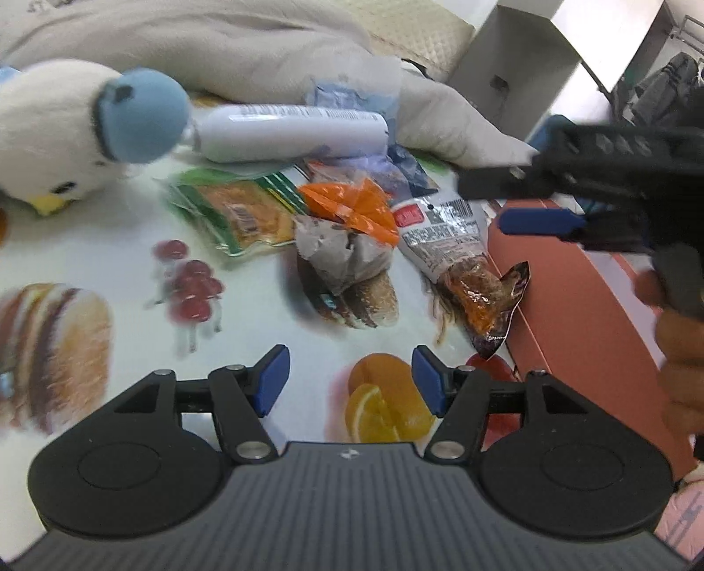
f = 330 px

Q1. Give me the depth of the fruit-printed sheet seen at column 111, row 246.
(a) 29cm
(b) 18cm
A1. (b) 18cm

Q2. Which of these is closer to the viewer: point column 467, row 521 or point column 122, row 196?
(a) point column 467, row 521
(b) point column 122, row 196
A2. (a) point column 467, row 521

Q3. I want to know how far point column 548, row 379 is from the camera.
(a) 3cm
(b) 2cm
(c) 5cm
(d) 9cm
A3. (d) 9cm

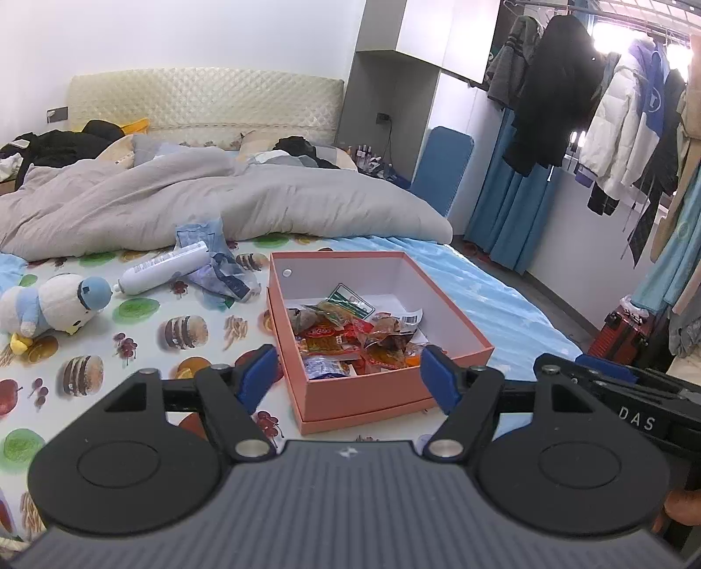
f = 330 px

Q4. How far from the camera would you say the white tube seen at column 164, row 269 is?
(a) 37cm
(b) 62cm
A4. (b) 62cm

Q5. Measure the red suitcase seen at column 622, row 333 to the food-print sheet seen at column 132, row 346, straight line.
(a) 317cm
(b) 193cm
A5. (b) 193cm

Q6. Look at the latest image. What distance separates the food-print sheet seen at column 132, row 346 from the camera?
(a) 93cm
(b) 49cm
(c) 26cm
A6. (b) 49cm

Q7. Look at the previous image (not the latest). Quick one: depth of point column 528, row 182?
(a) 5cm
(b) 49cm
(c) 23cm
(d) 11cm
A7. (d) 11cm

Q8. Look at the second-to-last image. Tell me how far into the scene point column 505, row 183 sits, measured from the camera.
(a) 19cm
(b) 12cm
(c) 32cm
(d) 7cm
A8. (b) 12cm

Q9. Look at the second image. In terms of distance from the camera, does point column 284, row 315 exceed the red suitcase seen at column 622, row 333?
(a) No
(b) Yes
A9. (a) No

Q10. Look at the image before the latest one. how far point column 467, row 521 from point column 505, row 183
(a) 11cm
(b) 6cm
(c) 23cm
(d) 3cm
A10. (a) 11cm

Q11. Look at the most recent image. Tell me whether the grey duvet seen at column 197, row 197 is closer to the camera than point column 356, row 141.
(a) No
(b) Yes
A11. (b) Yes

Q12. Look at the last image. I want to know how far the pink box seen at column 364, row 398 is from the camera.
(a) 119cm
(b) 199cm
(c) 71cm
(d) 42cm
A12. (d) 42cm

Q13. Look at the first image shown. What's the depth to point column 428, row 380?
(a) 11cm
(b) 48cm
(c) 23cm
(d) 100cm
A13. (a) 11cm

